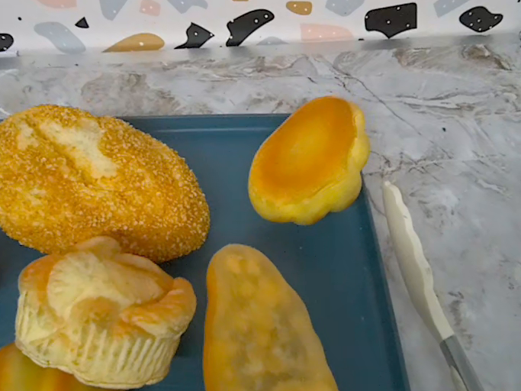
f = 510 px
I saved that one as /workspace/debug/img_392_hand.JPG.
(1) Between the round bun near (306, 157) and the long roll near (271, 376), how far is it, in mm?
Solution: 133
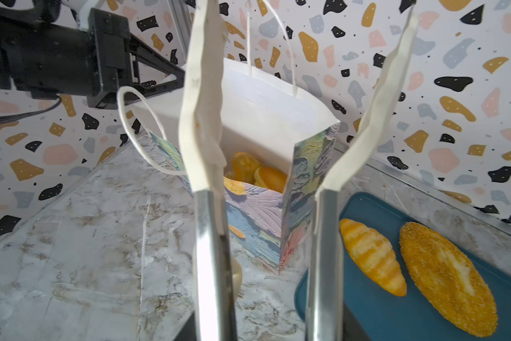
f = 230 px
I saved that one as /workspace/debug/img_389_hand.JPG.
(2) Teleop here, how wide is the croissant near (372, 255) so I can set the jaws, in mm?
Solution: 65
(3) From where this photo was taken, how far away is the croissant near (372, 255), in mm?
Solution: 377
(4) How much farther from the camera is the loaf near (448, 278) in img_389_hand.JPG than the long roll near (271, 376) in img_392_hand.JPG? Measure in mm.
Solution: 90
